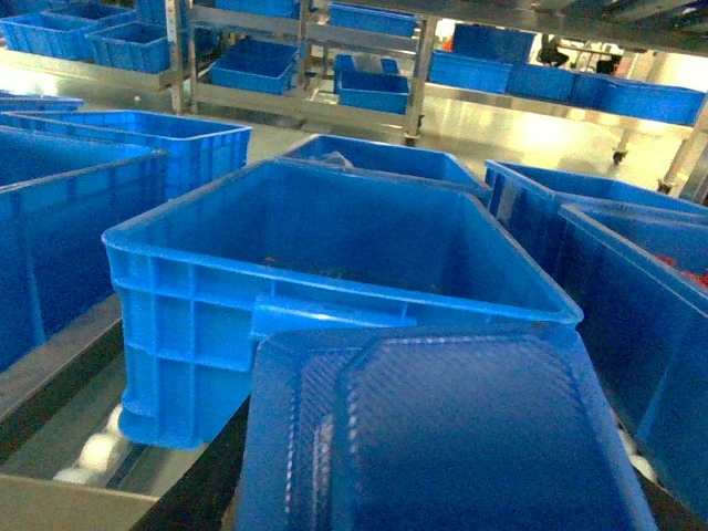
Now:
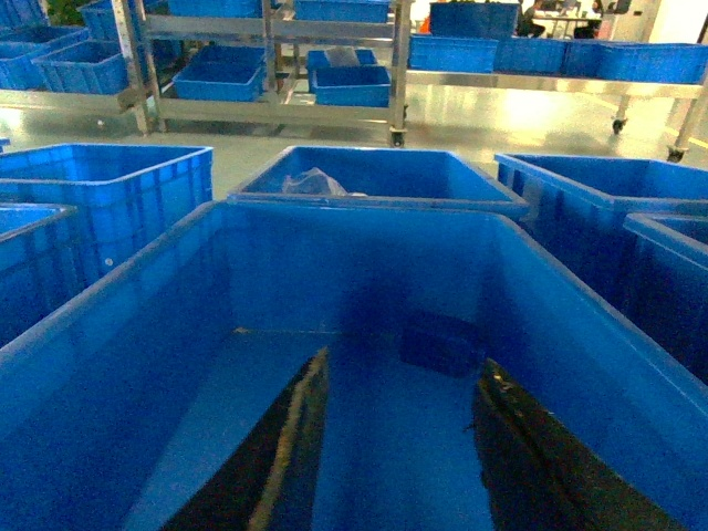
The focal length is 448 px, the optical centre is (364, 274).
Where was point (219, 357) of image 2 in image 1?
hidden
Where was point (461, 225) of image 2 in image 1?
[440, 197]
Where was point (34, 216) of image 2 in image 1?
[138, 152]
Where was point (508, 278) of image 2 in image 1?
[465, 234]
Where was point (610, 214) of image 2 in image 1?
[551, 204]
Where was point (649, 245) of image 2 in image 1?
[572, 226]
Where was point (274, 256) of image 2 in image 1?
[301, 205]
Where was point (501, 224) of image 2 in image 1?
[468, 198]
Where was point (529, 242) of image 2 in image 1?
[480, 207]
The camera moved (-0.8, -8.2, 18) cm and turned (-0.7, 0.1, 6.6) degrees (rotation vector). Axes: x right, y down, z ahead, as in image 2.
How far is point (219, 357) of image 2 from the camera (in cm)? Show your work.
In image 1: hidden, so can't triangulate
Estimated depth ~ 47.9 cm
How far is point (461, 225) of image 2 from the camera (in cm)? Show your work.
In image 1: (440, 197)
Lens distortion: small
Without the rotation = (440, 197) rotated by (0.7, -0.1, -6.6) degrees = (430, 183)
Parallax in y = 183 - 225 = -42 px
Pixels from centre = 183 - 274 = -91 px
Depth = (focal length * move down - pixels from centre * move ahead) / parallax = (448 * (-8.2) - (-91) * 18) / (-42) = (-3673.6 - (-1638)) / (-42) = -2035.6 / (-42) = 48.5 cm
